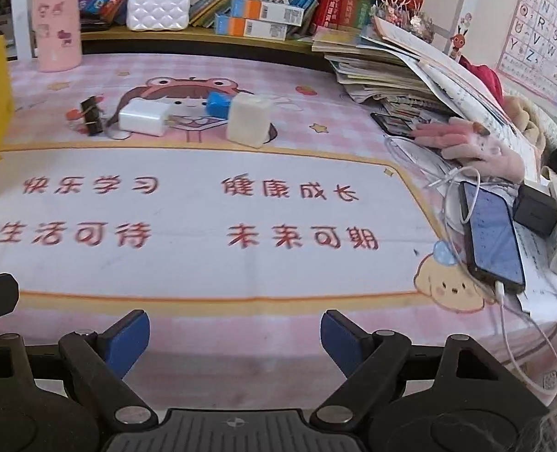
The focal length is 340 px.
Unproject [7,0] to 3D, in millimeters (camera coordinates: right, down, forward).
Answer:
(-669, -604, 529)

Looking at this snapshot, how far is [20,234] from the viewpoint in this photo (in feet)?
0.73

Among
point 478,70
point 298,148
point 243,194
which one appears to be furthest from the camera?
point 478,70

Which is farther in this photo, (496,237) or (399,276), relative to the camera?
(496,237)

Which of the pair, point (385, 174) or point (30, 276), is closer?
point (30, 276)

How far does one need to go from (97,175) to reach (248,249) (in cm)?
16.3

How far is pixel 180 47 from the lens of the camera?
60.2 centimetres

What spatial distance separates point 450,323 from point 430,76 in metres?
0.38

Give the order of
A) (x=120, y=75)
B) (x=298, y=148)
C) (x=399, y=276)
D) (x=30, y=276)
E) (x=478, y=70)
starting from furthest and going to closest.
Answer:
(x=478, y=70), (x=120, y=75), (x=298, y=148), (x=399, y=276), (x=30, y=276)

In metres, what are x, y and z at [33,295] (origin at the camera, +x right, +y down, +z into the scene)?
(-0.168, 0.048, 0.191)

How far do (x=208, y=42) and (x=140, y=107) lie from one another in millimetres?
351

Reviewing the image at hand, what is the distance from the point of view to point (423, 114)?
0.53m

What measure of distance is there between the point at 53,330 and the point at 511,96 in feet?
3.25

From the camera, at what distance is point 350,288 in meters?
0.26

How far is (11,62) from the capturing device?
0.49 meters

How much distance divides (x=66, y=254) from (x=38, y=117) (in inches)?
10.14

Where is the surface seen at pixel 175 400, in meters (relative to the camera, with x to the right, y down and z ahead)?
(-0.057, 0.100, 0.172)

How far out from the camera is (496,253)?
0.31 m

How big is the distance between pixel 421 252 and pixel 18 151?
0.44 m

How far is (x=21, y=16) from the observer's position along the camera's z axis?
44.8 centimetres

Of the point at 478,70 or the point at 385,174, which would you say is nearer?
the point at 385,174

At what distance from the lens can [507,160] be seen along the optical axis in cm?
40.2

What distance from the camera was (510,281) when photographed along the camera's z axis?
0.29m
